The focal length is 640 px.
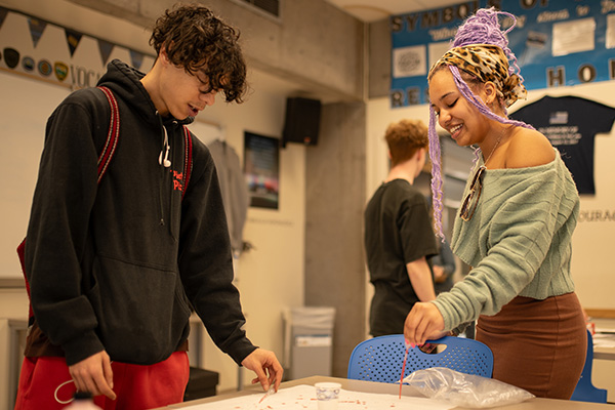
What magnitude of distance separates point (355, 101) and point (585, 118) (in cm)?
187

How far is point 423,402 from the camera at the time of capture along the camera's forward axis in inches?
51.9

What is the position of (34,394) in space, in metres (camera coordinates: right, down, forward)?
(-0.52, 0.36, 1.21)

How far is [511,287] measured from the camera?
127cm

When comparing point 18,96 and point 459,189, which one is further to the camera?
point 459,189

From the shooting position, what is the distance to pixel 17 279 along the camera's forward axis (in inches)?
136

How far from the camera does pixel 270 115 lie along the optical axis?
5422 mm

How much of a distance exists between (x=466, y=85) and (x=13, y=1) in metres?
2.90

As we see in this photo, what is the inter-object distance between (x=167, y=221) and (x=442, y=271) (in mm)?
2988

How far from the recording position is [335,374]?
5.30m

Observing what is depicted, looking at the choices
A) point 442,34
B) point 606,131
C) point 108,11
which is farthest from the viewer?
point 442,34

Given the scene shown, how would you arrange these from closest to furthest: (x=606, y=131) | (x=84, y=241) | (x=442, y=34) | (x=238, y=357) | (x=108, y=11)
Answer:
1. (x=84, y=241)
2. (x=238, y=357)
3. (x=108, y=11)
4. (x=606, y=131)
5. (x=442, y=34)

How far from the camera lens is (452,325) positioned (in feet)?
3.99

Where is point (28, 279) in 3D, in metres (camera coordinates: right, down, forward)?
(-0.53, 0.14, 1.20)

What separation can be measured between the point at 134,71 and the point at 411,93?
4.03 meters

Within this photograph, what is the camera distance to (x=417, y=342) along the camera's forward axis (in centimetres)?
124

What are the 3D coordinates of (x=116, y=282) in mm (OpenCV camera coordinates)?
(-375, 152, 1249)

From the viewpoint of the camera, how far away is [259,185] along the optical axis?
5.22 metres

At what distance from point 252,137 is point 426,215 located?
280 cm

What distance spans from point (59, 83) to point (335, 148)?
2488 millimetres

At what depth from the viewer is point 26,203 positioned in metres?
3.53

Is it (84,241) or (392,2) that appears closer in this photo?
(84,241)
